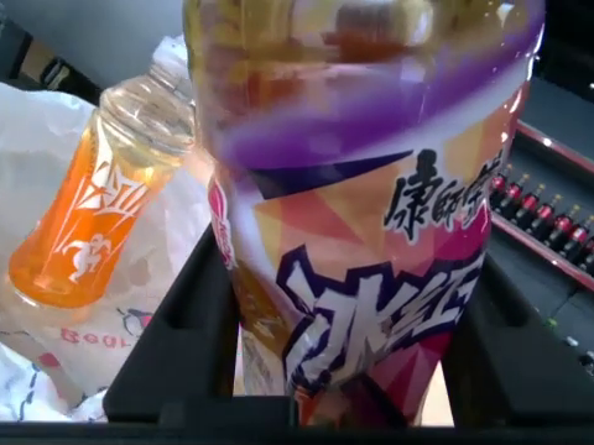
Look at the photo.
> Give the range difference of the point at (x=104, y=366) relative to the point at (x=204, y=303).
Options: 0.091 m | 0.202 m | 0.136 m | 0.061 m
0.202 m
